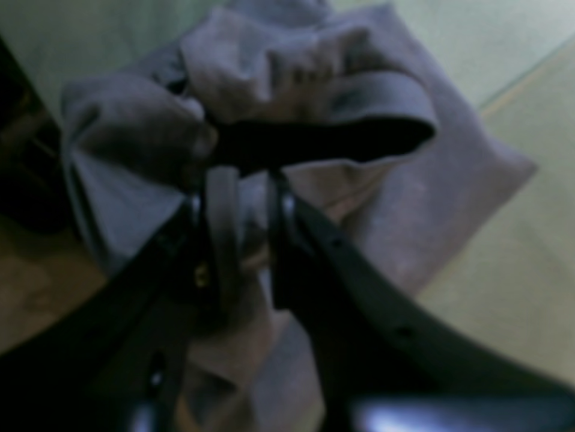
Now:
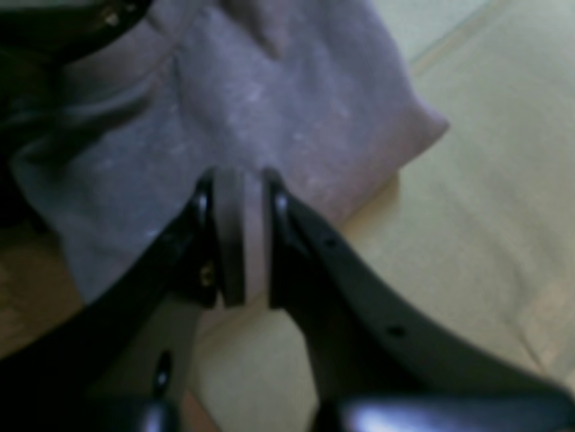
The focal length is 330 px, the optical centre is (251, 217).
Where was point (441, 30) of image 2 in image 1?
[523, 68]
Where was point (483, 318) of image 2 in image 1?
[568, 374]
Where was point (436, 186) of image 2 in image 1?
[517, 231]
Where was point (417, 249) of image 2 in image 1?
[497, 296]
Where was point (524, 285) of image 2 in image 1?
out of view
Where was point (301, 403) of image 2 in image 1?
out of view
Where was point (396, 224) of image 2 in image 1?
[475, 269]
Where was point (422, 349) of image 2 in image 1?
on the gripper
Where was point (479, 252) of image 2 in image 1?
[564, 302]
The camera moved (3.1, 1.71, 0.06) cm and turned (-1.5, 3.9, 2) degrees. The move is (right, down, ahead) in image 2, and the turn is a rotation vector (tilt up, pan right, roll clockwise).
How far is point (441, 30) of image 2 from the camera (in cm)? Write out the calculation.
Same point in image 1: (523, 68)
Lens distortion: small
Without the rotation = (523, 68) rotated by (1.5, -3.9, -2) degrees = (485, 57)
Shift in x = 485 - 441 = 44 px
Pixels from centre = 485 - 251 = 234 px
Depth = (focal length * move right - pixels from centre * move ahead) / shift = (330 * 3.1 - 234 * 0.06) / 44 = (1023 - 14.04) / 44 = 1008.96 / 44 = 22.9 cm
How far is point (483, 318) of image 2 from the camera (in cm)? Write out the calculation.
Same point in image 1: (568, 374)
Lens distortion: too large to triangulate
Estimated depth ≈ 20.3 cm
